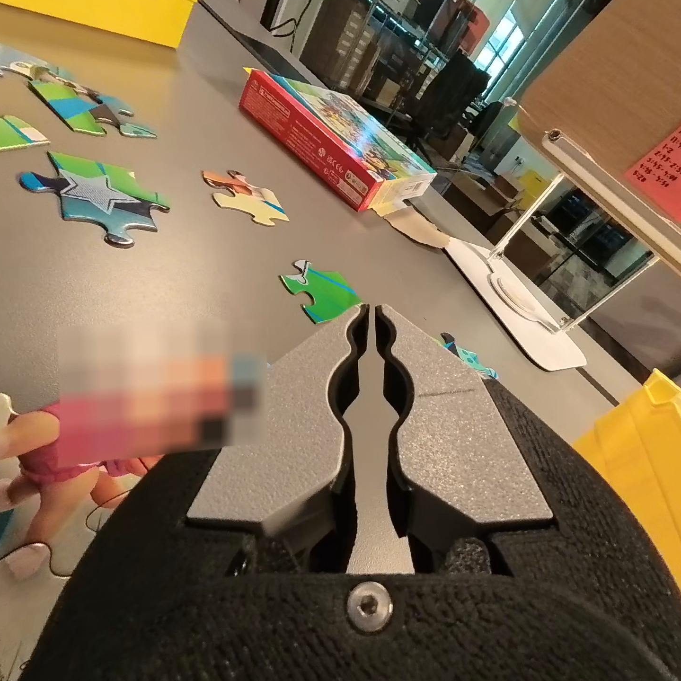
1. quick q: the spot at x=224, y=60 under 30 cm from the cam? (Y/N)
N
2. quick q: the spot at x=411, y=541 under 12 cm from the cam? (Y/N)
N
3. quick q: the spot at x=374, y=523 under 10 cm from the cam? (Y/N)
N
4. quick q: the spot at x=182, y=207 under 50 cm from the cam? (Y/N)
Y
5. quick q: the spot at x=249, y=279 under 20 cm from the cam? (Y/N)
N
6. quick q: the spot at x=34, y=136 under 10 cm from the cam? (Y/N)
N
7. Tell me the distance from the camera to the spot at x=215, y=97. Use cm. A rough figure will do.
41
